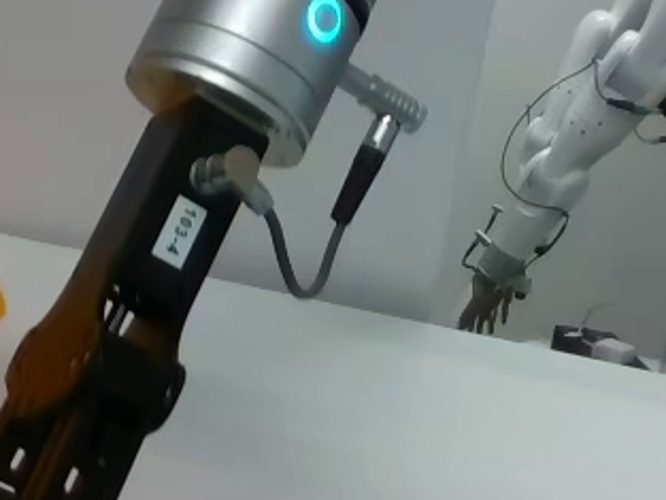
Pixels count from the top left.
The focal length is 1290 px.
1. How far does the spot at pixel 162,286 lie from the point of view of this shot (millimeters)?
About 368 millimeters
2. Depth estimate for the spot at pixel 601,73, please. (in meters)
About 1.819 meters
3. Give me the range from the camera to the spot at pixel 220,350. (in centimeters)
About 68.4 centimeters
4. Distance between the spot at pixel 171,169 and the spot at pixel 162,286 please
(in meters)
About 0.036 meters
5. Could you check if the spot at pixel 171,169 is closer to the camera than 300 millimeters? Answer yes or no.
No
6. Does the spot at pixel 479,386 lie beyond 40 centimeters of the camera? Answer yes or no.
Yes
